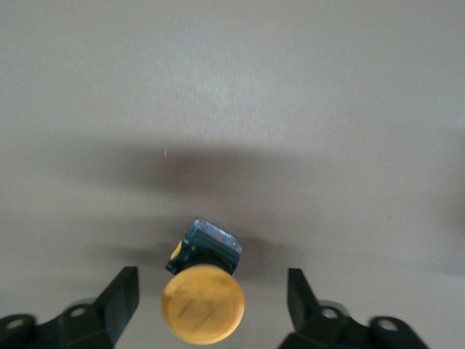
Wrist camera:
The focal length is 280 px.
Is there a yellow button in view?
=> yes
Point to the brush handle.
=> This photo doesn't show any brush handle.
